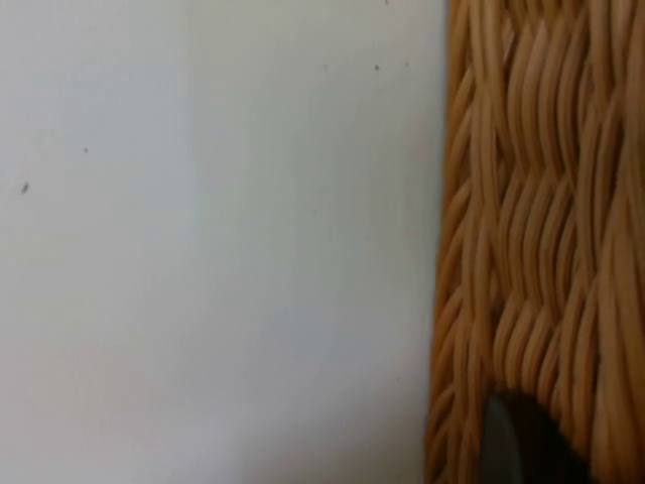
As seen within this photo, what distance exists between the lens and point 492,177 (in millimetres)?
123

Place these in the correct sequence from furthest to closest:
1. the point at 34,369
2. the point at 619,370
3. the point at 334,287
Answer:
1. the point at 334,287
2. the point at 34,369
3. the point at 619,370

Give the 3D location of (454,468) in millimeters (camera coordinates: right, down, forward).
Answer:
(29, 49, 141)

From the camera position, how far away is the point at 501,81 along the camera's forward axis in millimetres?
119

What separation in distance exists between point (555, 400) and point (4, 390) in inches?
3.77

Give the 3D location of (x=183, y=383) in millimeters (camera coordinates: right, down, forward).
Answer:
(-29, 27, 128)

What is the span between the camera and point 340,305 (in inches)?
5.68

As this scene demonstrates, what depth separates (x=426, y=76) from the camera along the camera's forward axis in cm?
14.3

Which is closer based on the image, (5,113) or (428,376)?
(5,113)

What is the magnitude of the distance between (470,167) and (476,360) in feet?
0.133

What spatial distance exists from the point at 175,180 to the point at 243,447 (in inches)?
2.40

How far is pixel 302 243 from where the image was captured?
136 mm

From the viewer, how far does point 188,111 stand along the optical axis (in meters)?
0.118

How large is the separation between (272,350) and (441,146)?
0.063 m

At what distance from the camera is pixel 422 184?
0.149 meters

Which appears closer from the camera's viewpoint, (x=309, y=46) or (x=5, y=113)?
(x=5, y=113)

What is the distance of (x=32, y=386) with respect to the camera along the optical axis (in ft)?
0.368

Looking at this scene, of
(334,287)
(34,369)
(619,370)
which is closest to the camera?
(619,370)

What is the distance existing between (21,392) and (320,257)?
65 millimetres

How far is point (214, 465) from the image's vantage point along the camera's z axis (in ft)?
0.442

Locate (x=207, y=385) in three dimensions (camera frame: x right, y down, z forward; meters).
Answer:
(-0.025, 0.028, 0.130)
